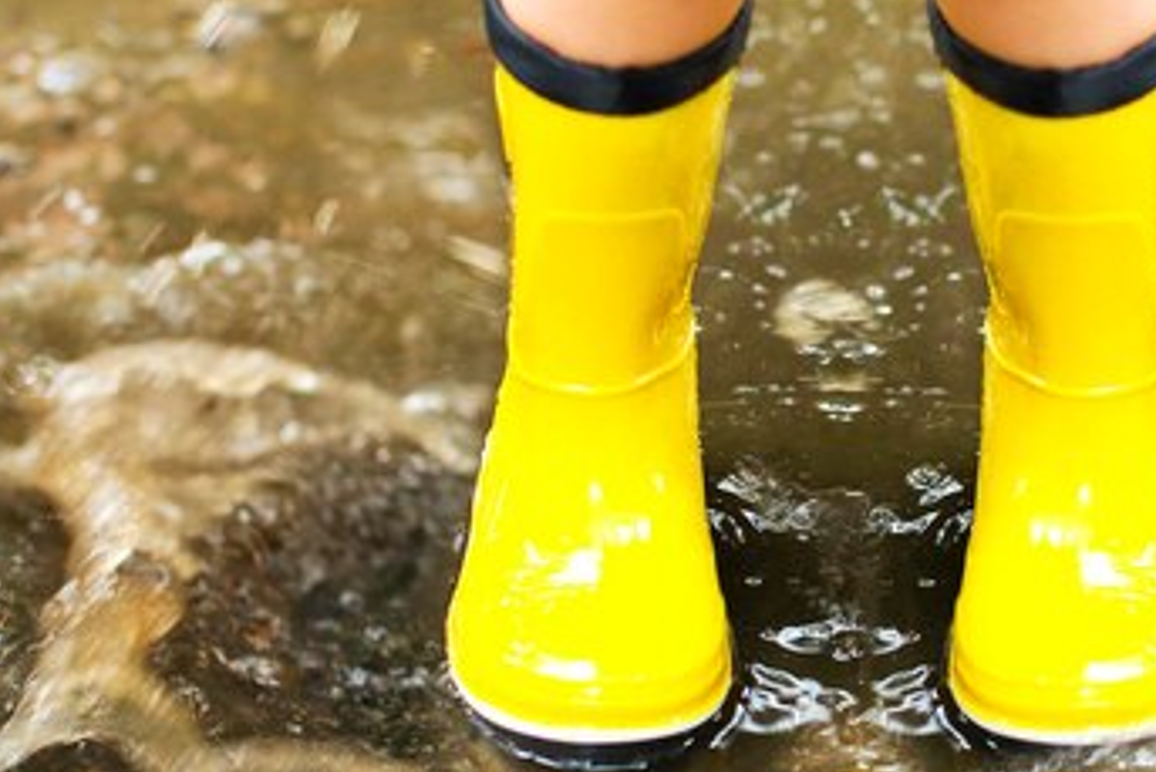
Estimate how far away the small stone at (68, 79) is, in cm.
185.5
